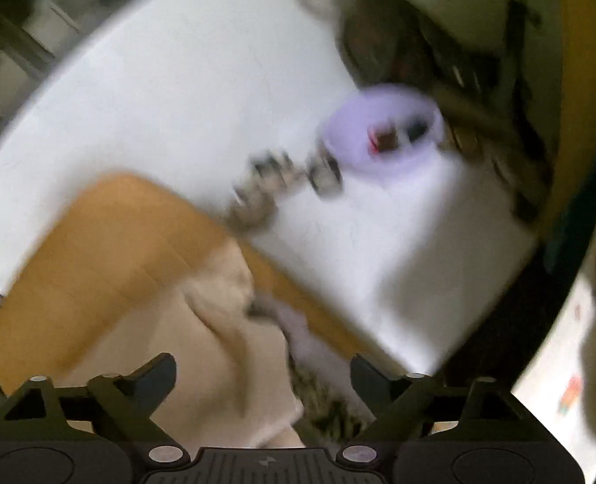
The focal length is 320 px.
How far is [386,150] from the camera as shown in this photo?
1350mm

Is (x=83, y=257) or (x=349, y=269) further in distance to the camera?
(x=349, y=269)

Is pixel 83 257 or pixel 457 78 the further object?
pixel 457 78

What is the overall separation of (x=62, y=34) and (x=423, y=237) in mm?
1654

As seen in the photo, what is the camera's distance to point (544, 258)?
2.608 feet

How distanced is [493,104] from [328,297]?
94.6 cm

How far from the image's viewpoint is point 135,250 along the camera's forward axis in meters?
0.380

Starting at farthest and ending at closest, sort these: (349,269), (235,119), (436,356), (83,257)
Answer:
1. (235,119)
2. (349,269)
3. (436,356)
4. (83,257)

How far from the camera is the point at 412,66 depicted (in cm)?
117.3

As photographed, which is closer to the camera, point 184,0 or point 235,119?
point 184,0

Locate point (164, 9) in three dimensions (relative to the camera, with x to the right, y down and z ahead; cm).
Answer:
(-50.1, -97.2, 102.2)

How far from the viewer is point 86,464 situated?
0.134 ft

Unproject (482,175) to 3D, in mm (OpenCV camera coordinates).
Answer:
(712, -271, 1118)

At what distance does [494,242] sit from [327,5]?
49.97 inches

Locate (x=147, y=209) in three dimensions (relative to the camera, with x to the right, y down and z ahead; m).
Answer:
(-0.191, -0.045, 0.392)

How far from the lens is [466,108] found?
3.751 feet

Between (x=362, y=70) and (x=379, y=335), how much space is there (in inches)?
47.48

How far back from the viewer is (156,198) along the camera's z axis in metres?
0.398

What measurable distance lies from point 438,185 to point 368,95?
531mm

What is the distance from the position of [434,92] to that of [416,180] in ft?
1.409

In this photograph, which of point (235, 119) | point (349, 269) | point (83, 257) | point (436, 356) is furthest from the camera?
point (235, 119)

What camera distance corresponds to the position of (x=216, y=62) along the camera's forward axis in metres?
1.267

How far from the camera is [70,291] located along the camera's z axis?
0.356 m
